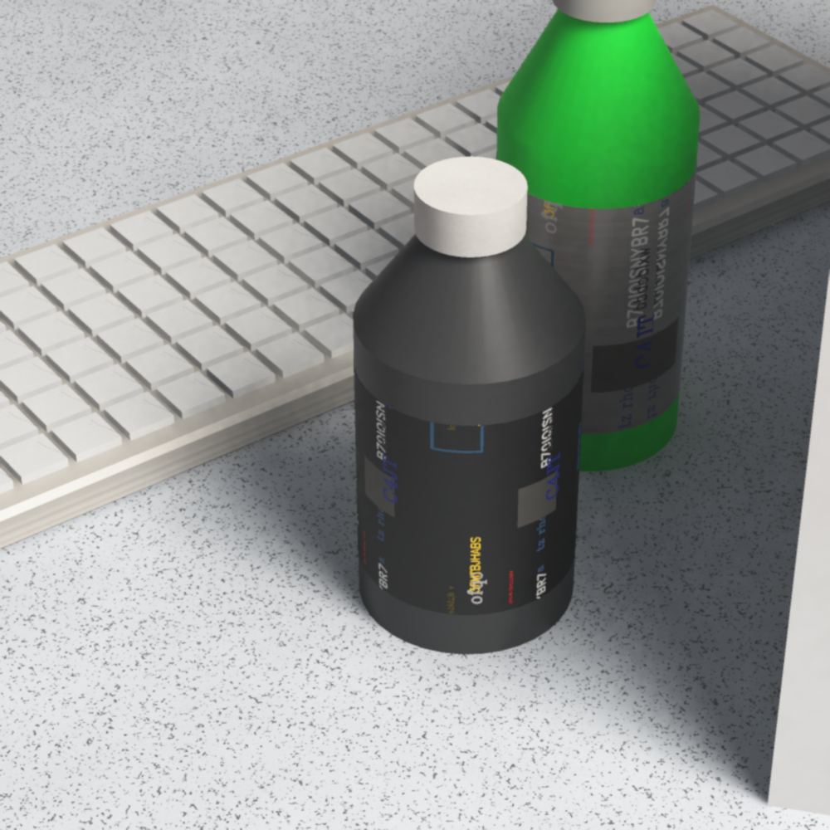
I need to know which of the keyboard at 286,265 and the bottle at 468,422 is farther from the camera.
the keyboard

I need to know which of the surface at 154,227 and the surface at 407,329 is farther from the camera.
the surface at 154,227

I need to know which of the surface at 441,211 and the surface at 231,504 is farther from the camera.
the surface at 231,504

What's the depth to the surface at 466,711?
67.5 centimetres

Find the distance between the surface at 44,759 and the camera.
66.0 centimetres

